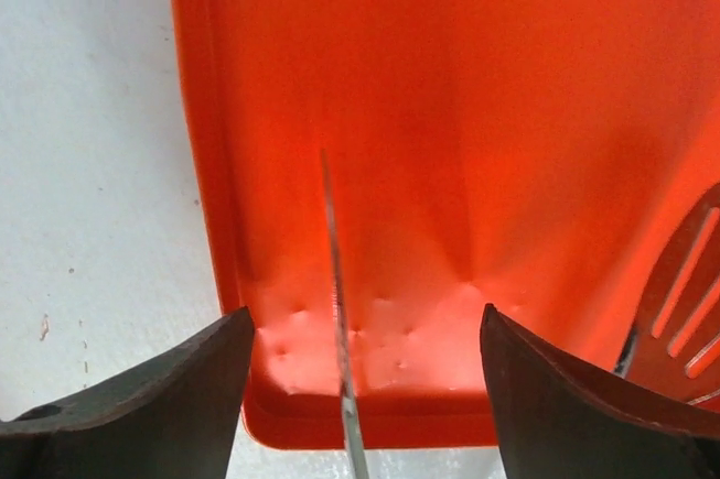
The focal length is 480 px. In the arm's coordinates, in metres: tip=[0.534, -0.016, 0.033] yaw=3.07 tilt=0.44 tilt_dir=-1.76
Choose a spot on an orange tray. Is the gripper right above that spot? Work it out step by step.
Orange tray: pixel (529, 126)
Going straight down, the gripper lands at: (363, 295)
Error right in the image ≈ 0.050 m
Error up in the image ≈ 0.056 m
Image right, in the arm's axes = (cos(yaw), sin(yaw)) = (cos(3.07), sin(3.07)) = (-0.997, 0.072)
Image up, in the arm's axes = (-sin(yaw), cos(yaw)) = (-0.072, -0.997)
Move = error right × image right + error up × image up = 0.050 × (-0.997, 0.072) + 0.056 × (-0.072, -0.997) = (-0.054, -0.052) m
Goal = tip + move = (0.534, -0.016) + (-0.054, -0.052) = (0.480, -0.068) m
Distance to move = √((-0.054)² + (-0.052)²) = 0.075 m
Lined up (within 0.02 m)? 0.075 ≥ 0.02, so no
